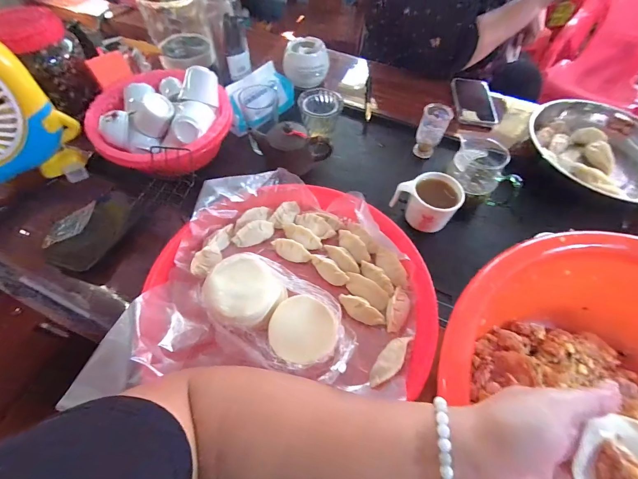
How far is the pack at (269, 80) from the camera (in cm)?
63.0
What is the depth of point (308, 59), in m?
0.653
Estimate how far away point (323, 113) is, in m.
0.570
